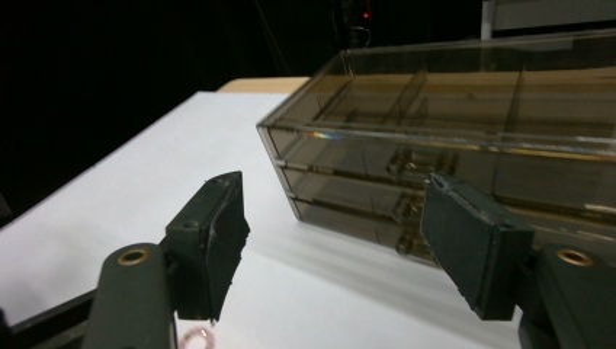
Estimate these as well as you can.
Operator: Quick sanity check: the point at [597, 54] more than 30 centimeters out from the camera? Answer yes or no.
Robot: No
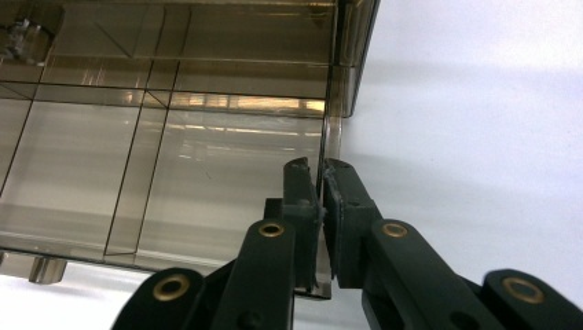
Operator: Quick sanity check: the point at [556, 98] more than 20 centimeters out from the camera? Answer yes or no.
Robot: No
